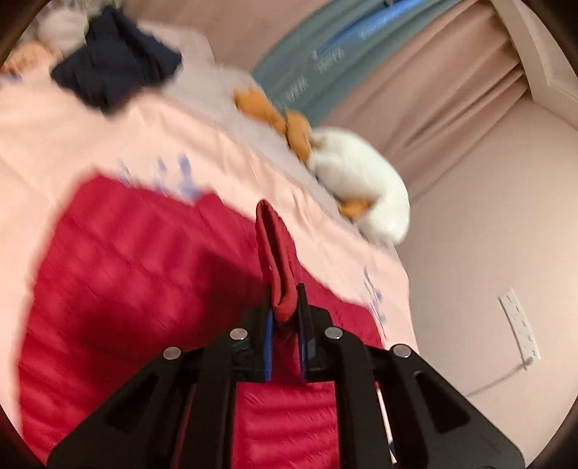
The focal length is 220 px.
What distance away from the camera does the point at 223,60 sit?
85.1cm

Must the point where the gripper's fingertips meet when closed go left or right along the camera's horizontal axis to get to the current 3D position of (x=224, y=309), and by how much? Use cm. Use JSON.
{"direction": "left", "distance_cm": 6.7}

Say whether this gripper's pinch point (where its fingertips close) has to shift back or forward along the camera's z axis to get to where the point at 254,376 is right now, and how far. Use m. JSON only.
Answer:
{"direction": "back", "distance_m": 0.066}

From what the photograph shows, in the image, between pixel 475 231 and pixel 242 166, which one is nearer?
pixel 242 166

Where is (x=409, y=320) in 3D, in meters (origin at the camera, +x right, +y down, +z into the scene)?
(0.449, 0.315, 0.684)

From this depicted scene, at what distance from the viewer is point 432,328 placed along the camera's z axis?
93.3cm

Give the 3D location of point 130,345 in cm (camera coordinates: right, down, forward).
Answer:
(-13.0, 9.3, 13.7)

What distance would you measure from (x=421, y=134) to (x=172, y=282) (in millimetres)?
1453

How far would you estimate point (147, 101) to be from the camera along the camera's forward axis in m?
0.338

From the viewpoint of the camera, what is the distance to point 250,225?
363mm

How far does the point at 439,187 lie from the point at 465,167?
0.858ft

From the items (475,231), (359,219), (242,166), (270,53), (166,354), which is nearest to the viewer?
(166,354)

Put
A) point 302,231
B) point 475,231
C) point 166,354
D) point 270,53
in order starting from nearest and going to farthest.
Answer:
1. point 166,354
2. point 302,231
3. point 270,53
4. point 475,231

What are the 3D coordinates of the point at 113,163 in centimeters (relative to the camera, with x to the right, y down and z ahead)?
(-26.9, -11.2, 25.9)

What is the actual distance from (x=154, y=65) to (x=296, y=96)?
2.855ft

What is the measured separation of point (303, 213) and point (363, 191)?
25.7 cm

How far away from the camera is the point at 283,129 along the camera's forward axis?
2.475ft

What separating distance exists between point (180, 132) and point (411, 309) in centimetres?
134.9

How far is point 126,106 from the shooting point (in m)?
0.305

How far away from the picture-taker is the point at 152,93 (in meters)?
0.338

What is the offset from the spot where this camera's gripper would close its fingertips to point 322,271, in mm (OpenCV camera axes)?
(83, 48, 367)

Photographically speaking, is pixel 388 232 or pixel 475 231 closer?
pixel 388 232

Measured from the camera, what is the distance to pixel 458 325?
2.654 feet

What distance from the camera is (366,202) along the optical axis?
68.1 centimetres

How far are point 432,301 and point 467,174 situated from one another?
0.898m

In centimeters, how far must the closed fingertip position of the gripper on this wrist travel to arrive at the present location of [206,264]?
14.2

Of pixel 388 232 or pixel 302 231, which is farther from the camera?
pixel 388 232
